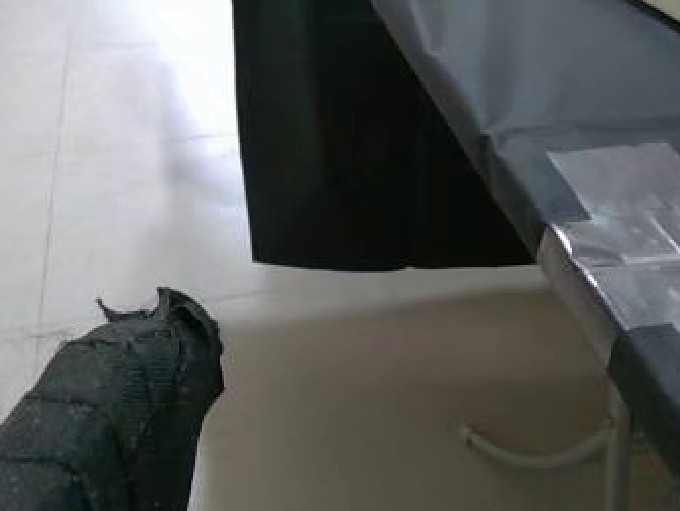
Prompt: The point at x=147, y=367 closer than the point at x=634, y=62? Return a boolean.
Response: true

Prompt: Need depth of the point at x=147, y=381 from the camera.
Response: 8.4 cm

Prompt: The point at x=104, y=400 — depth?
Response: 7.8 cm

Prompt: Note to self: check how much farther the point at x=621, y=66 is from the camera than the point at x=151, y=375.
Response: 29.4 cm

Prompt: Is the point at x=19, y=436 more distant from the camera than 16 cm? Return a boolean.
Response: false

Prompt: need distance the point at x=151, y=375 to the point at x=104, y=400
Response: 0.8 cm

